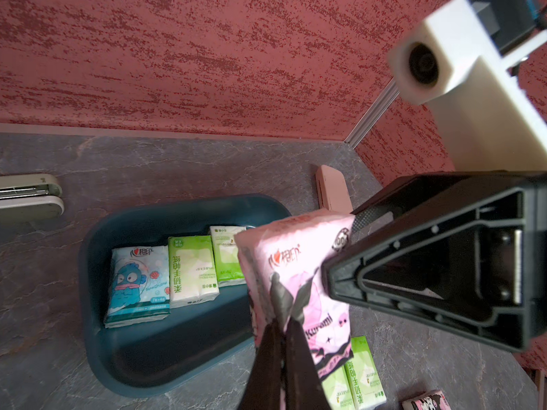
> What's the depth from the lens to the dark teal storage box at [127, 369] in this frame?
approximately 22.1 cm
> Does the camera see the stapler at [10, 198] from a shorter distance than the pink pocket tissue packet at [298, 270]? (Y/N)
N
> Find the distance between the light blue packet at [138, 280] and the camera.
approximately 24.0 cm
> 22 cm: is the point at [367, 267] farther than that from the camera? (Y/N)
N
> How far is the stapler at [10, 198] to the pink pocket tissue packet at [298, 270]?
approximately 31.4 cm
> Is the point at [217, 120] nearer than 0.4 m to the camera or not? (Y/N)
N
